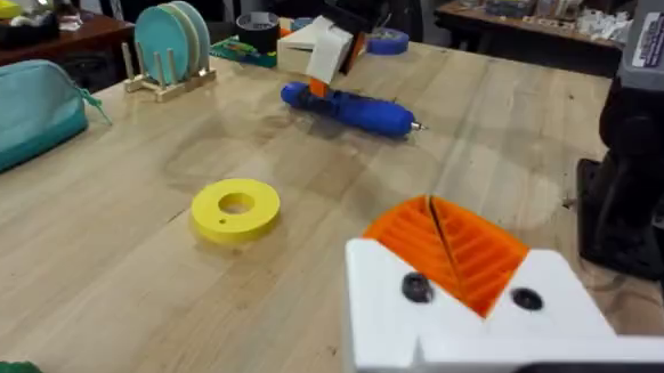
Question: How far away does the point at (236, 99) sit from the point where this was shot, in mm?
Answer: 662 millimetres

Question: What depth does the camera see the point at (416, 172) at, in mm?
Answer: 518 millimetres

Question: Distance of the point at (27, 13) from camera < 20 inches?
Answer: no

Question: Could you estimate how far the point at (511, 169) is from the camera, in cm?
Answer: 53.8 centimetres

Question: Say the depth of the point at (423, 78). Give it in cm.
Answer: 78.0 centimetres

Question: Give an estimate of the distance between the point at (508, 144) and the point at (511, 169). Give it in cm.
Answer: 6.8 centimetres

